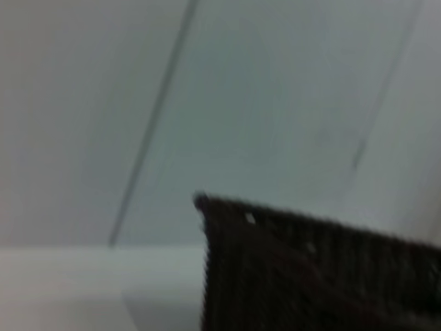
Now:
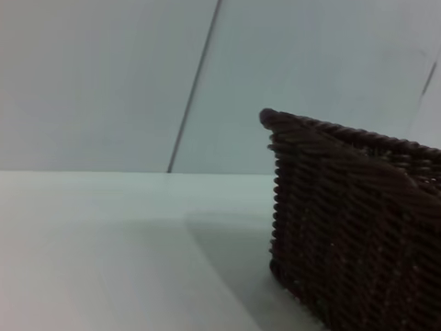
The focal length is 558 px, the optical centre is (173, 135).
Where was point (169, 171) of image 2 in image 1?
[112, 245]
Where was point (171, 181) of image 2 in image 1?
[113, 256]
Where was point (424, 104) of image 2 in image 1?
[352, 178]
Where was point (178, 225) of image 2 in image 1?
[116, 301]
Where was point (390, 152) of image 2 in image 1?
[313, 232]
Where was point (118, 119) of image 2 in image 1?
[63, 195]
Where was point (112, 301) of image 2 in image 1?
out of view
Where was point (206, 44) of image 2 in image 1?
[148, 125]
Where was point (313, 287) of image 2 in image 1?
out of view
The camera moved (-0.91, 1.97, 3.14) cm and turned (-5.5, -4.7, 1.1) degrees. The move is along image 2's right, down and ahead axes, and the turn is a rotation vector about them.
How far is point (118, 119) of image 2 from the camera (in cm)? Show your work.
Same point in image 1: (63, 195)
Lens distortion: small
Without the rotation = (63, 195) rotated by (5.5, 4.7, -1.1) degrees = (111, 142)
Parallax in y = 142 - 119 = 23 px
Pixels from centre = 142 - 135 = 7 px
Depth = (focal length * move down - pixels from centre * move ahead) / parallax = (558 * 1.97 - 7 * 3.14) / 23 = (1099.26 - 21.98) / 23 = 1077.28 / 23 = 46.8 cm
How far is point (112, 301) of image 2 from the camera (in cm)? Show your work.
Same point in image 1: out of view, so can't triangulate
Depth: about 31.2 cm
